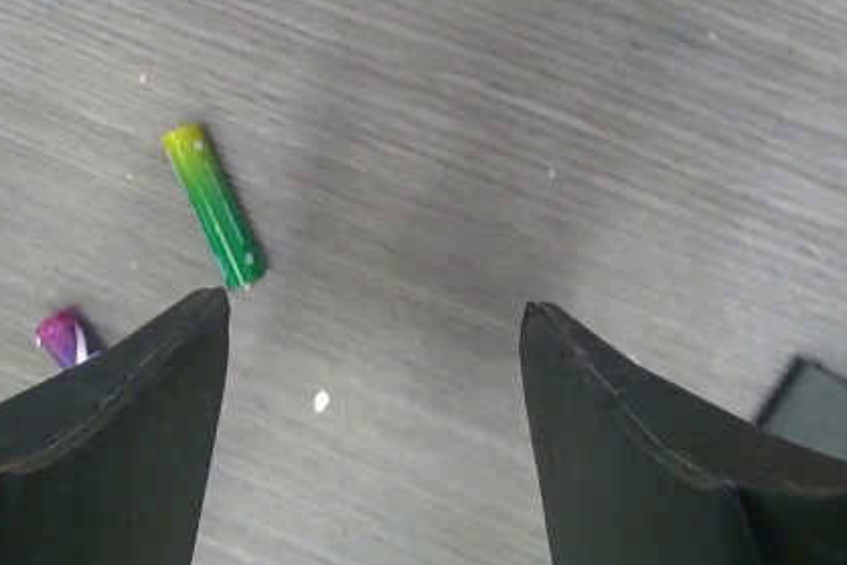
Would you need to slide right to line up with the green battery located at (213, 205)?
no

